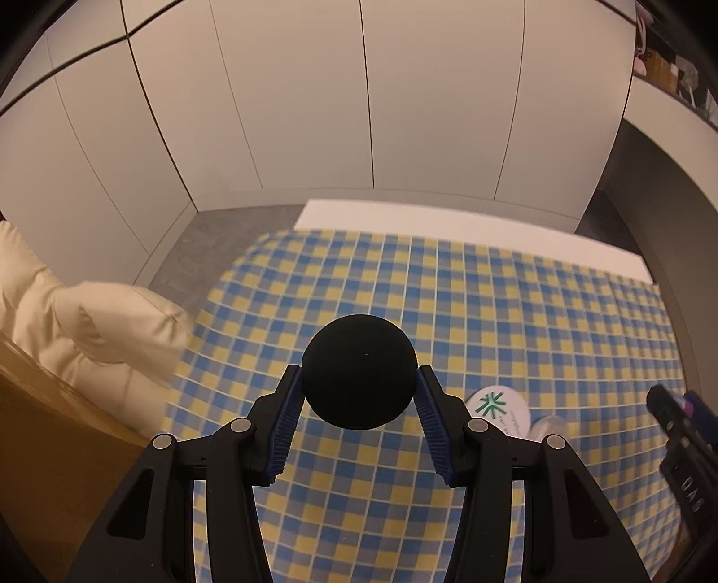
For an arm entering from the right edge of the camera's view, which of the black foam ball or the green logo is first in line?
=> the green logo
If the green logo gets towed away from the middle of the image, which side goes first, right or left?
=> right
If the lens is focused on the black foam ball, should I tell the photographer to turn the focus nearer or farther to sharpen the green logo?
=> farther
